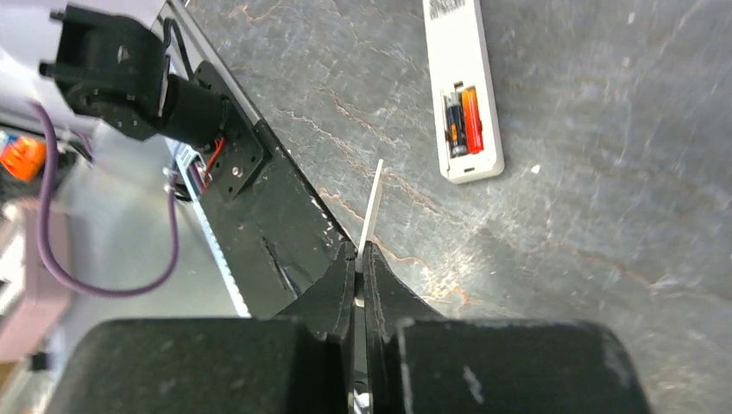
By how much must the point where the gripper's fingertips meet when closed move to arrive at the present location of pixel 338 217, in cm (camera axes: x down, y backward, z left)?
(-0.9, -14.9, 1.9)

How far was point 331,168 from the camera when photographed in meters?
0.31

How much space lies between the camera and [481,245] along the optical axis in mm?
230

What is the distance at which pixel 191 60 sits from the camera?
19.19 inches

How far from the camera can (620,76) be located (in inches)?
8.06

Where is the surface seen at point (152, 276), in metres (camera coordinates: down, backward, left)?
(0.082, -0.439, 0.251)

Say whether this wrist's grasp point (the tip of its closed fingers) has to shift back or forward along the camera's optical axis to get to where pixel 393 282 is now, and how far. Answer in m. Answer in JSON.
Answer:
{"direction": "back", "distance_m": 0.050}

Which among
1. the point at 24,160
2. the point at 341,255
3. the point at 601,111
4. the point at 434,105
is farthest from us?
the point at 24,160

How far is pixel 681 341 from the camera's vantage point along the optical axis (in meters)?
0.17

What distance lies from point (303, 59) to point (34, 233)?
56.9 cm

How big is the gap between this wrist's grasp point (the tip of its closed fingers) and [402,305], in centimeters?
6.7

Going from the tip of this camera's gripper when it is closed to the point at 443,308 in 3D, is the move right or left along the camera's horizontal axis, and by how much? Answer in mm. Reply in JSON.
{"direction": "right", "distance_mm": 52}

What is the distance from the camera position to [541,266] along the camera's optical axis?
209 millimetres

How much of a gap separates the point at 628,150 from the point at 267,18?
372 millimetres

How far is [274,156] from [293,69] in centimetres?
8.9

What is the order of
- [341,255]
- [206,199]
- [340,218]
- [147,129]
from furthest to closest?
[206,199]
[147,129]
[340,218]
[341,255]

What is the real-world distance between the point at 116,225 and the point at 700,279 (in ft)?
2.00

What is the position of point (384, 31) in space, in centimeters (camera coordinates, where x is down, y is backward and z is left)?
(-14.6, -30.8, -1.7)

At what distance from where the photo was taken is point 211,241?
0.38 m

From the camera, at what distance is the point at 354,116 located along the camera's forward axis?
1.015 feet

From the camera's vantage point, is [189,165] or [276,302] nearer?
[276,302]

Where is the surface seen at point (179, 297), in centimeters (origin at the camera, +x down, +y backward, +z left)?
(9.6, -39.6, 19.6)

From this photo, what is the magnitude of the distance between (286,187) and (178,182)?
0.625 feet

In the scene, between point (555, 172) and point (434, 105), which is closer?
point (555, 172)

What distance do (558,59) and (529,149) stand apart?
0.06 metres

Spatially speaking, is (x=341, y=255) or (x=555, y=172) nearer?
(x=341, y=255)

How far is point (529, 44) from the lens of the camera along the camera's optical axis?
0.24m
